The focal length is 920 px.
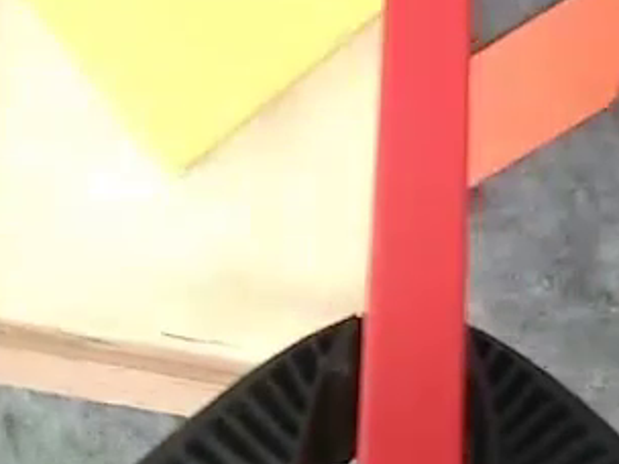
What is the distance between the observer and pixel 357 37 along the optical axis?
8.21 inches

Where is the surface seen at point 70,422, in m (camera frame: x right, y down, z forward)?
(-0.057, 0.046, 0.240)

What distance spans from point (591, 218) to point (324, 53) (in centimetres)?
7.2

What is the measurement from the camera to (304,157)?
0.216 metres

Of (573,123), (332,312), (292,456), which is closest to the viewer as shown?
(292,456)

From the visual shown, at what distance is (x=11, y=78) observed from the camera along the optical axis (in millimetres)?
226

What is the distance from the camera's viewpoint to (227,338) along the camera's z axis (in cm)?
22.7

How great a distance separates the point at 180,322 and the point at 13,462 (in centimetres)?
5.7

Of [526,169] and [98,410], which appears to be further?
[98,410]

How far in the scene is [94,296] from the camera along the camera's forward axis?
0.759 feet

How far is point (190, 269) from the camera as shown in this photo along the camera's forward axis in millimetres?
226

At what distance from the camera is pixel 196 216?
223mm

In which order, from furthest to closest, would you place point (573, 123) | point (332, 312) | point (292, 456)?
1. point (332, 312)
2. point (573, 123)
3. point (292, 456)

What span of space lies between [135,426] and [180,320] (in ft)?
0.099

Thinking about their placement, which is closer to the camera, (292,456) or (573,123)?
(292,456)

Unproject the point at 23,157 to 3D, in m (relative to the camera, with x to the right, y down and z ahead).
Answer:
(-0.066, -0.018, 0.229)

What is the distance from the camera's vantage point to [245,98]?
0.210m

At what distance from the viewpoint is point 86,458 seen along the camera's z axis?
9.49 inches

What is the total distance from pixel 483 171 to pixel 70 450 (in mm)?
124

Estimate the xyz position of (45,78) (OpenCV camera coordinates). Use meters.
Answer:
(-0.060, -0.036, 0.224)

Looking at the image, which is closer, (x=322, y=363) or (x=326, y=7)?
(x=322, y=363)

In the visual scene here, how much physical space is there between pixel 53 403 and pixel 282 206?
0.249 feet

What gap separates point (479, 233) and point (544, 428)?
4.49 inches
